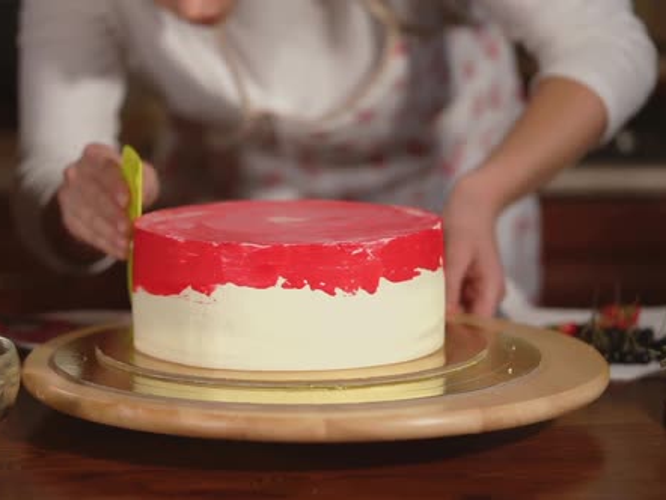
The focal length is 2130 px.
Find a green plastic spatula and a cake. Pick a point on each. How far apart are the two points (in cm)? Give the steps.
Green plastic spatula: pixel (136, 198), depth: about 139.1 cm
Cake: pixel (288, 285), depth: about 127.1 cm
Gap in the image plane: about 11.3 cm
Depth gap = 139.1 - 127.1 = 12.0 cm
Distance = sqrt(gap in the image plane^2 + depth gap^2) = sqrt(11.3^2 + 12.0^2) = 16.5 cm
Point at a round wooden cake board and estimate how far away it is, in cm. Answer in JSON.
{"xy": [330, 411], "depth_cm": 118.8}
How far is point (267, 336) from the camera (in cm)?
127.8
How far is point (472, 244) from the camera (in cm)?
150.4
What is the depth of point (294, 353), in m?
1.28
